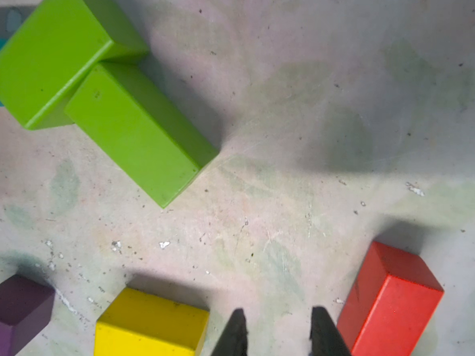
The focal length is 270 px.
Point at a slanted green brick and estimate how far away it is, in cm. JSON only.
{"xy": [120, 109], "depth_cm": 12.0}
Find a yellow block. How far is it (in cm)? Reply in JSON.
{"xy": [150, 330], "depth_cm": 15.7}
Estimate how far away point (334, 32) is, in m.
0.13
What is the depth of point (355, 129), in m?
0.14
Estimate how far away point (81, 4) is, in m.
0.11
